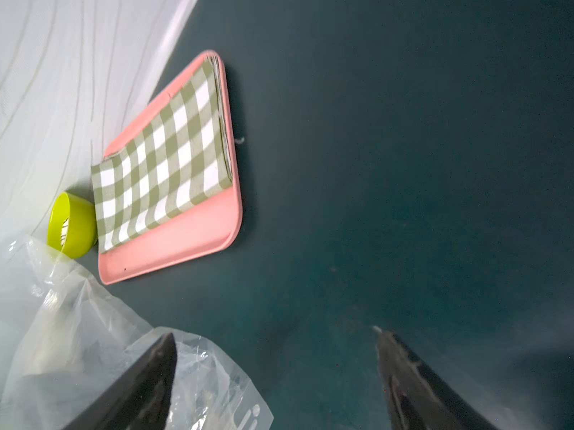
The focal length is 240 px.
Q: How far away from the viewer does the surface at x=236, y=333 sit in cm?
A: 21.9
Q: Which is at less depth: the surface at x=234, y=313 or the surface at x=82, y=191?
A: surface at x=234, y=313
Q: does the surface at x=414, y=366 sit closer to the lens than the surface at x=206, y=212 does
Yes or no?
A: Yes
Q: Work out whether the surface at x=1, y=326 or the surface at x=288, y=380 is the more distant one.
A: surface at x=1, y=326
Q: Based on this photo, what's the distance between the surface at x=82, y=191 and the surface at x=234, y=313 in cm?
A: 43.2
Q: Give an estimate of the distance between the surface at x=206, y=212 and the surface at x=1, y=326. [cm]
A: 65.0
